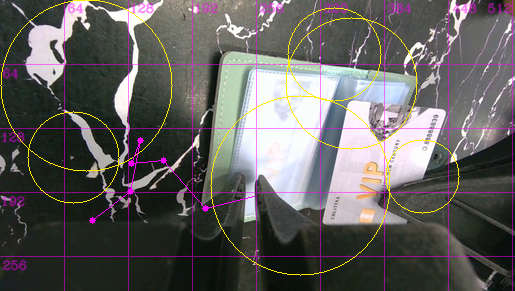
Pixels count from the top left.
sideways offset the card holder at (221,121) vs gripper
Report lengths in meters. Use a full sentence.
The left/right gap between the gripper fingers and the card holder at (221,121) measures 0.013 m left.
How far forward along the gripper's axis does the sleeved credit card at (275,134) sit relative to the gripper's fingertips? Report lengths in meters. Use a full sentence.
For the fingertips to be even with the sleeved credit card at (275,134), the arm must advance 0.018 m.
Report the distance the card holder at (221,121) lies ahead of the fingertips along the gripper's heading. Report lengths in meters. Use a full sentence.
Only counting the approach direction, the card holder at (221,121) is forward of the fingertip plane by 0.013 m.
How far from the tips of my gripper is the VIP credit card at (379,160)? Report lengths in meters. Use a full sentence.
The VIP credit card at (379,160) lies roughly 0.079 m from the fingertips.
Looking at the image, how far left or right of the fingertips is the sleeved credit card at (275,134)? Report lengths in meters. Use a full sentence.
Taken left-right from the claw, the sleeved credit card at (275,134) is located 0.015 m right.
